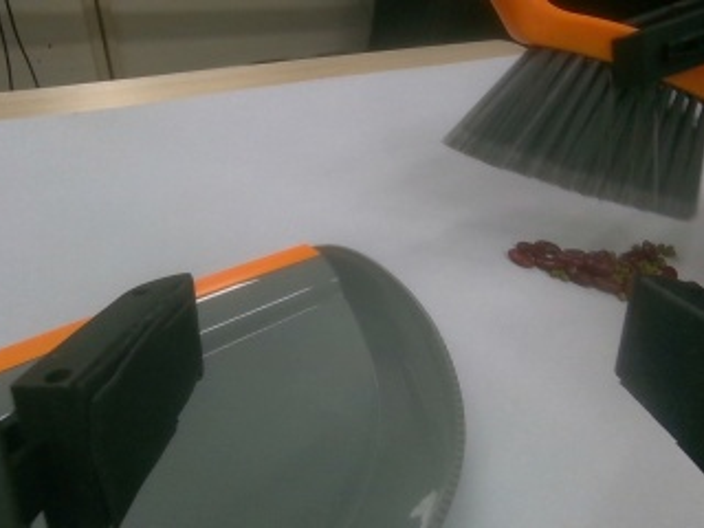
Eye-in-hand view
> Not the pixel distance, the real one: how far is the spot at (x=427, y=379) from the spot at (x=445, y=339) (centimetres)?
I get 2.6 cm.
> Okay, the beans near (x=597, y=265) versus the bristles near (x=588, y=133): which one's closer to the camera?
The bristles is in front.
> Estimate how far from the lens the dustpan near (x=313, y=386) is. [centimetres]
Estimated at 18.7 cm.
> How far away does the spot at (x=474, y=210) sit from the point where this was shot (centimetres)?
The camera is 29.9 cm from the spot at (x=474, y=210).
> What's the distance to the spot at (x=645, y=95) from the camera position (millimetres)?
The spot at (x=645, y=95) sits about 229 mm away.
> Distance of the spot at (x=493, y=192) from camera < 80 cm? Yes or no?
yes
